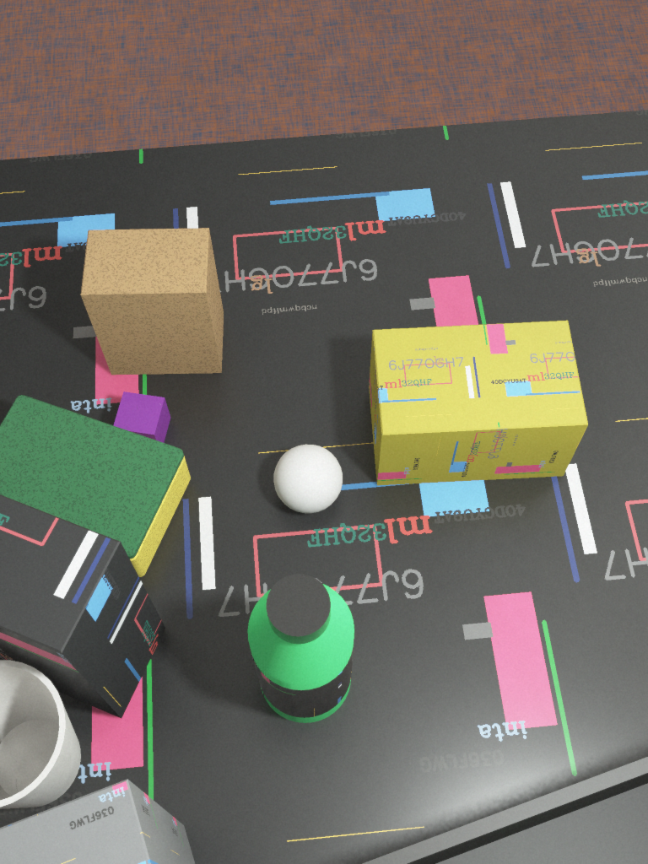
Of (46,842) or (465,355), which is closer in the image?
(46,842)

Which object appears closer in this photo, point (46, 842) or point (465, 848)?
point (46, 842)

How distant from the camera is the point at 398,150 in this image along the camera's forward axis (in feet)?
2.536

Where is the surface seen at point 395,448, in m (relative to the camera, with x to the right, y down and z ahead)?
(0.042, 0.010, 0.596)

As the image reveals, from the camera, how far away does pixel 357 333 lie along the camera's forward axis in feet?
2.286

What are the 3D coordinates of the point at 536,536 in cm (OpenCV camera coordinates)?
(13.3, 6.5, 62.7)

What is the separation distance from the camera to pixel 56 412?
62.5cm

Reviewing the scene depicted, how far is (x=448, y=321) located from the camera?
70.1 centimetres

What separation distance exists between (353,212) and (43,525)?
37.3 centimetres

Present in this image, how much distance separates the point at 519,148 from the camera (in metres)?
0.773

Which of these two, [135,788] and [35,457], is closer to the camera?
[135,788]

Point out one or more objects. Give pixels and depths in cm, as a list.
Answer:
- sponge [92,474]: 60.6 cm

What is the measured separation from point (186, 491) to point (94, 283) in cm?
14.3

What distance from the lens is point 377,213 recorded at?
0.745m

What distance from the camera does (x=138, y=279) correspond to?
602mm

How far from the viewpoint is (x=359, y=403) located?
0.672 meters

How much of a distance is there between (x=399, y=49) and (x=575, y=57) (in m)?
0.298

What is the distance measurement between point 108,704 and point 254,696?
3.37 inches
